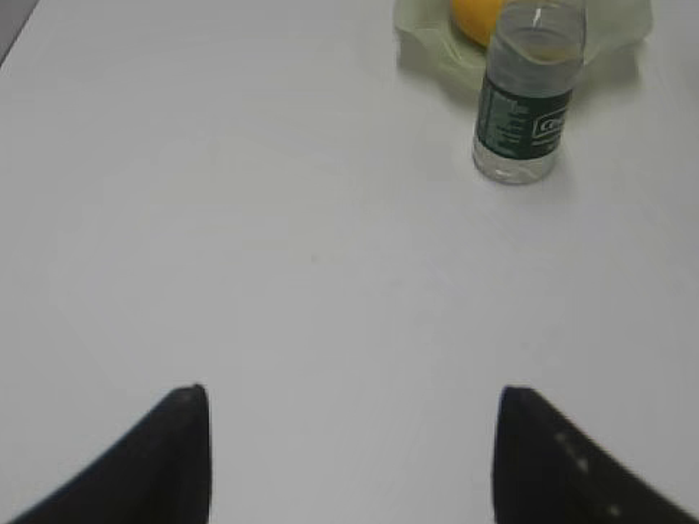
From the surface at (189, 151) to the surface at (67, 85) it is fourteen centimetres.
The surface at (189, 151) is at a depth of fifty-three centimetres.
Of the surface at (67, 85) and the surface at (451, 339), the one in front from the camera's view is the surface at (451, 339).
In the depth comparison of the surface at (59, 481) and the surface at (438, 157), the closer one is the surface at (59, 481).
